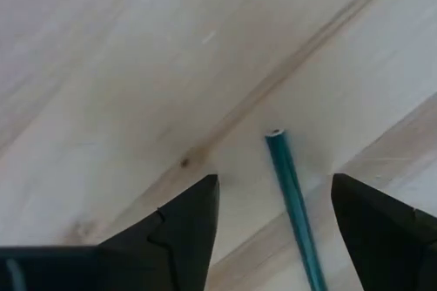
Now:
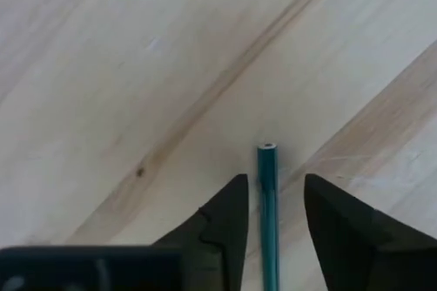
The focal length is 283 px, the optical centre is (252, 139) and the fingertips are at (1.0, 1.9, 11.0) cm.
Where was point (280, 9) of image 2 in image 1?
[337, 10]
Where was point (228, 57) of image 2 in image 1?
[279, 57]
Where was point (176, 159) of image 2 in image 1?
[220, 154]
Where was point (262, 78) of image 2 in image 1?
[311, 80]
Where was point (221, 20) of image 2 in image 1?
[275, 20]
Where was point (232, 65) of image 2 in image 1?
[282, 65]
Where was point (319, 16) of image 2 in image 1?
[376, 19]
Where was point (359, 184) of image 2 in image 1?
[399, 185]
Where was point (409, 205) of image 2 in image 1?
out of view
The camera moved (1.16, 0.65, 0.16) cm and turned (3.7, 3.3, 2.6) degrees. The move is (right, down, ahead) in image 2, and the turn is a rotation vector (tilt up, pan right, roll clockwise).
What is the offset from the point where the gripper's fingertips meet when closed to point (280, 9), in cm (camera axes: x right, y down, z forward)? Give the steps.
In image 1: (337, 10)
Lens distortion: small
Corrected for the turn = (337, 10) rotated by (-3.7, -3.3, -2.6) degrees = (312, 30)
Shift in x = 312 - 280 = 32 px
Pixels from centre = 312 - 252 = 60 px
Depth = (focal length * move right - pixels from centre * move ahead) / shift = (283 * 1.16 - 60 * 0.16) / 32 = (328.28 - 9.6) / 32 = 318.68 / 32 = 10.0 cm
Right of the camera = (x - centre x) * depth / focal length = (280 - 252) * 10.0 / 283 = 1.0 cm
Down from the camera = (y - centre y) * depth / focal length = (9 - 139) * 10.0 / 283 = -4.6 cm
Offset = (right, down, depth) - fingertips = (1.0, -4.6, 10.0) - (1.0, 1.9, 11.0) = (0.0, -6.5, -1.0) cm
Would the fingertips close on that exact spot? no
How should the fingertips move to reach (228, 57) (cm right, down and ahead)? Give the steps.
In image 1: (279, 57)
Lens distortion: small
Corrected for the turn = (279, 57) rotated by (-3.7, -3.3, -2.6) degrees = (259, 76)
Shift in x = 259 - 228 = 31 px
Pixels from centre = 259 - 252 = 7 px
Depth = (focal length * move right - pixels from centre * move ahead) / shift = (283 * 1.16 - 7 * 0.16) / 31 = (328.28 - 1.12) / 31 = 327.16 / 31 = 10.6 cm
Right of the camera = (x - centre x) * depth / focal length = (228 - 252) * 10.6 / 283 = -0.9 cm
Down from the camera = (y - centre y) * depth / focal length = (57 - 139) * 10.6 / 283 = -3.1 cm
Offset = (right, down, depth) - fingertips = (-0.9, -3.1, 10.6) - (1.0, 1.9, 11.0) = (-1.9, -5.0, -0.4) cm
Would the fingertips close on that exact spot? no
